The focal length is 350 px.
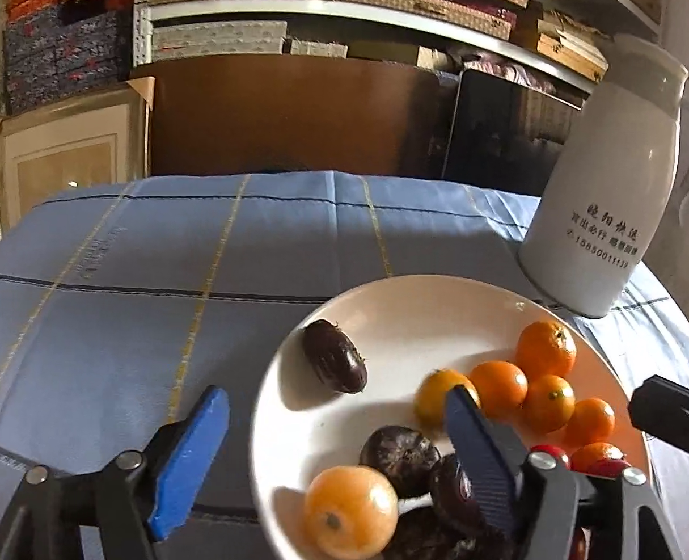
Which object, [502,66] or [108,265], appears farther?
[502,66]

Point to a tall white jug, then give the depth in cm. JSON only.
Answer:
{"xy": [606, 184], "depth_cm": 24.8}

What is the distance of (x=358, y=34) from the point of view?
2.849 ft

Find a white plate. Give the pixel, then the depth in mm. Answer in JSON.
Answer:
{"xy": [397, 302], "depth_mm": 245}

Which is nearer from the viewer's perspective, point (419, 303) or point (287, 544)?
point (287, 544)

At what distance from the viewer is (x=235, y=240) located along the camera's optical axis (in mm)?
325

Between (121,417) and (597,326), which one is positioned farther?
(597,326)

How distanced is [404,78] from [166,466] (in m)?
1.056

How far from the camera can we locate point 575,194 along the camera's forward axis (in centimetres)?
27.8

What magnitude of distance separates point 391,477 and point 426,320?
5.15 inches

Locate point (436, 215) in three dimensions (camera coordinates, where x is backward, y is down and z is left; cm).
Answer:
(-41.8, -8.0, -11.4)

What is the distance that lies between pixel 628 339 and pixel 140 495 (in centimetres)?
43.6

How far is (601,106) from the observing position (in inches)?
9.28

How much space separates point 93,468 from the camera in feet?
0.450

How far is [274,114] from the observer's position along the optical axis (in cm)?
89.2

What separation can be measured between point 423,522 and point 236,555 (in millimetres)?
91

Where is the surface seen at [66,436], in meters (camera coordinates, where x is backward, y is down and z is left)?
(-0.146, 0.092, 0.170)

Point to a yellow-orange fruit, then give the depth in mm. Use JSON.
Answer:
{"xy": [351, 512], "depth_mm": 113}

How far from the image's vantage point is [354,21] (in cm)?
83.9

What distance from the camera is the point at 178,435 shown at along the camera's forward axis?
0.257 feet
